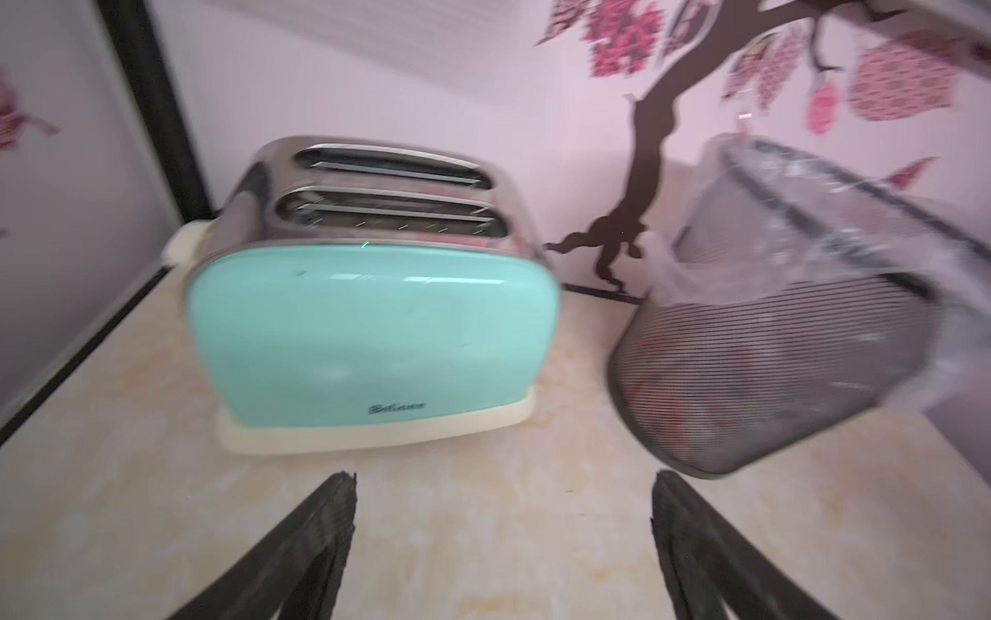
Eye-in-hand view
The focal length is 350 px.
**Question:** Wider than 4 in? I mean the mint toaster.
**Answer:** Yes.

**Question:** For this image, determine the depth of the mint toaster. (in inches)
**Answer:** 8.8

